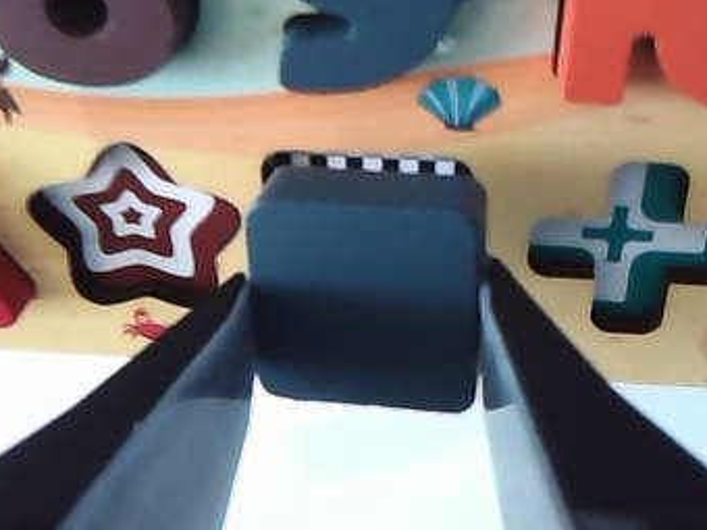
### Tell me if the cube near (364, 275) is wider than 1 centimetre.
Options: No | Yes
Yes

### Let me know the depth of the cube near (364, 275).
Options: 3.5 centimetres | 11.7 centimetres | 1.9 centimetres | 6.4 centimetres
11.7 centimetres

